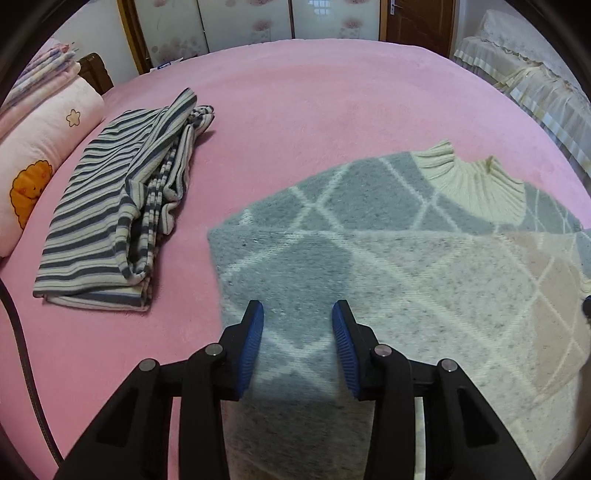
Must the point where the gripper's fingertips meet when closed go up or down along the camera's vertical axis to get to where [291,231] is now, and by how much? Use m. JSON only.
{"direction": "up", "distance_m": 0.045}

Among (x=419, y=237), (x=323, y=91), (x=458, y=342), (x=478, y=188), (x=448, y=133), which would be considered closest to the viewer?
(x=458, y=342)

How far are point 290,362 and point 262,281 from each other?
44 millimetres

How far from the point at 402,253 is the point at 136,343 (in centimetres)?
18.9

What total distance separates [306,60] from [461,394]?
0.671 meters

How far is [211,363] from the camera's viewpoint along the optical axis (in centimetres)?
6.5

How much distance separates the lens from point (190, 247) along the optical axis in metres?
0.163

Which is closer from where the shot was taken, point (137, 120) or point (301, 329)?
point (301, 329)

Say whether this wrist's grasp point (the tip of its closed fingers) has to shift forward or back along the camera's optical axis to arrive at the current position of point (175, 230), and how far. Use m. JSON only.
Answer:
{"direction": "forward", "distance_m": 0.041}

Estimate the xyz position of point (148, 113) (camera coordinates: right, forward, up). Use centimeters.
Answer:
(-20.8, 23.3, 19.5)

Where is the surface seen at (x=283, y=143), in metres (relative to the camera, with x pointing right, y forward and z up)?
(-0.010, 0.209, 0.105)

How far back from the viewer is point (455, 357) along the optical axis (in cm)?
8.8

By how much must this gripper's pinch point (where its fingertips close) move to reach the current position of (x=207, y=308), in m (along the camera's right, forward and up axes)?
(-0.057, 0.010, -0.004)

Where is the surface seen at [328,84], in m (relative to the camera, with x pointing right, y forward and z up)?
(0.060, 0.308, 0.280)

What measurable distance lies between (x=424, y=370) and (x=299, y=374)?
0.185 ft

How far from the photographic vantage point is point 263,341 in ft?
0.344

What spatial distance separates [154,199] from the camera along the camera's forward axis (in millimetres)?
164

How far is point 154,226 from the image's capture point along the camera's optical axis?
0.157 m

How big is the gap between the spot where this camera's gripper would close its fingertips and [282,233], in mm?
44

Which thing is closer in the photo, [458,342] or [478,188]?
[458,342]

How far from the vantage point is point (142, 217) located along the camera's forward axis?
154 mm

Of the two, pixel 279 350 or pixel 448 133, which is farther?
pixel 448 133

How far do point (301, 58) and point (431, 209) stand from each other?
1.960 feet

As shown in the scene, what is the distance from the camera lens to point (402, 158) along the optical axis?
161 mm

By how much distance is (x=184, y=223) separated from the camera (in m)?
0.173

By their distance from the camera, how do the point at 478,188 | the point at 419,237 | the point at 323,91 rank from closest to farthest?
the point at 419,237, the point at 478,188, the point at 323,91

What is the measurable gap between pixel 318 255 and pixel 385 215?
5.2cm
